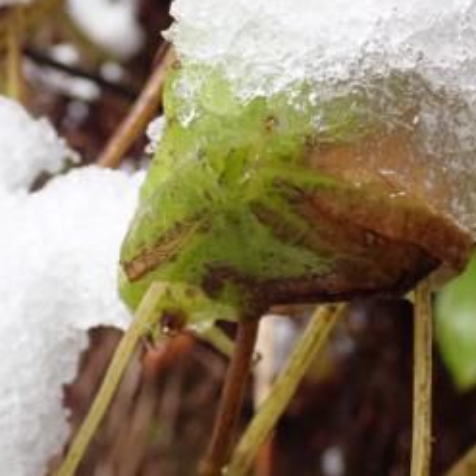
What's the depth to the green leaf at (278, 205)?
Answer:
181 millimetres.
